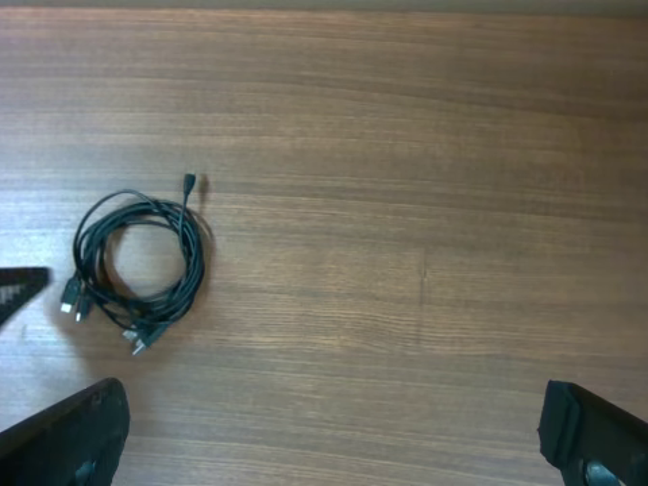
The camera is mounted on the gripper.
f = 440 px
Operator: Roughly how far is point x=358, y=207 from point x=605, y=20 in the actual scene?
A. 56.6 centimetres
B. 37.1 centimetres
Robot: B.
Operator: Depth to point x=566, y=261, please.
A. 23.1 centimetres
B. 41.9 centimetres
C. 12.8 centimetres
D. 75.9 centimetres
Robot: B.
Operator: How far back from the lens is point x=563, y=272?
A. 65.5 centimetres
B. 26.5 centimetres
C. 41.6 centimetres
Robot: C.
